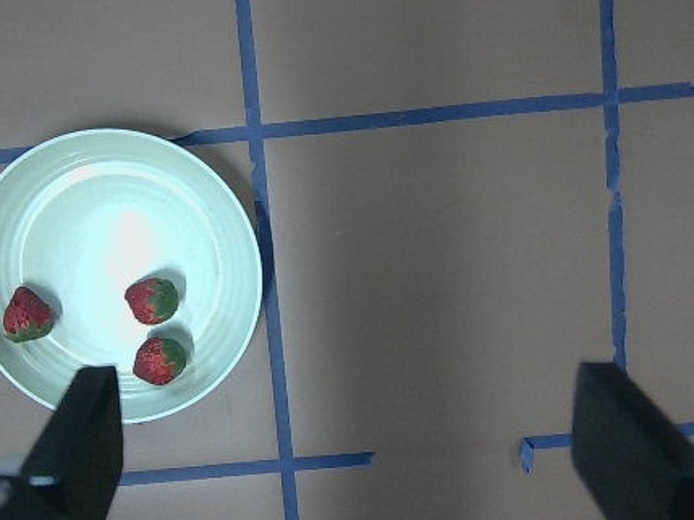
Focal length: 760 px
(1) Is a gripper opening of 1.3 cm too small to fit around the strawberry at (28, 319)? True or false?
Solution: True
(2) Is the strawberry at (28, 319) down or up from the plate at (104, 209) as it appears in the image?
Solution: down
